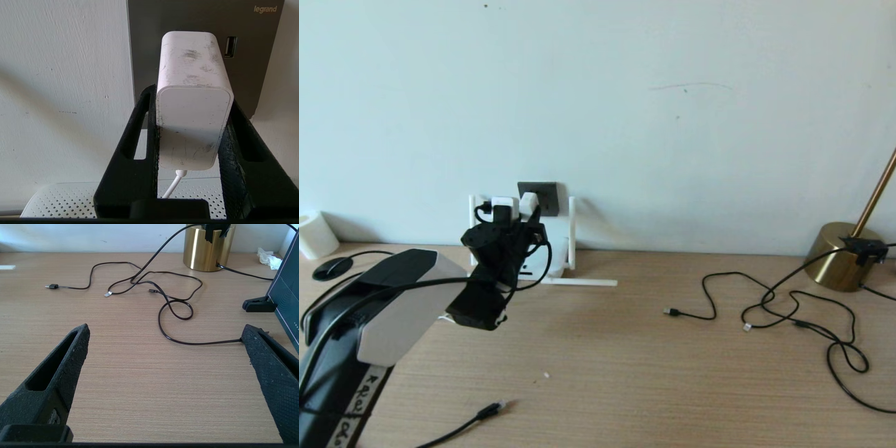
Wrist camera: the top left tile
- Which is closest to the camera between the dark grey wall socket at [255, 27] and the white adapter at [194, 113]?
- the white adapter
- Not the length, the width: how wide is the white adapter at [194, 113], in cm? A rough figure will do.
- 3 centimetres
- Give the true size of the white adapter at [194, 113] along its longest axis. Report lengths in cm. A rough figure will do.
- 7 centimetres
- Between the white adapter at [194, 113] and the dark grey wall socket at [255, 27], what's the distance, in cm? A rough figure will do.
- 7 centimetres
